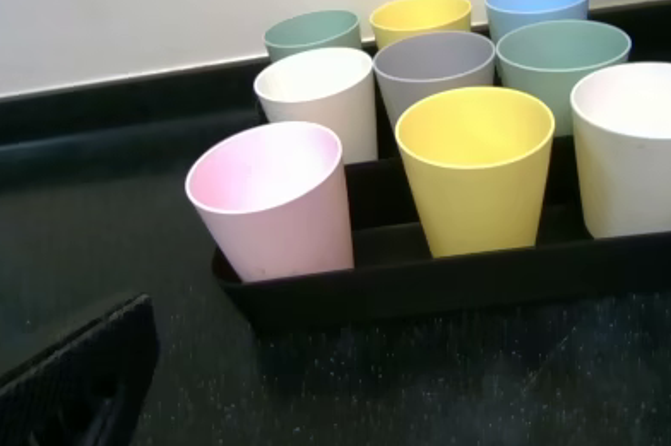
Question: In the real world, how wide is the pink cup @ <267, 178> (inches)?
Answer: 2.8 in

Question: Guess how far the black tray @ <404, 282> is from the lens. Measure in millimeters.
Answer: 283 mm

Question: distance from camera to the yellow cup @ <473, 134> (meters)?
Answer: 0.326 m

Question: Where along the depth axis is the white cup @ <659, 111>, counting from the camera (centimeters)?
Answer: 31.8 cm

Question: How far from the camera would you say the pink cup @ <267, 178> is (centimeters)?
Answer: 31.3 cm

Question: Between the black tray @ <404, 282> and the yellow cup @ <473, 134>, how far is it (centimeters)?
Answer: 9.8 cm

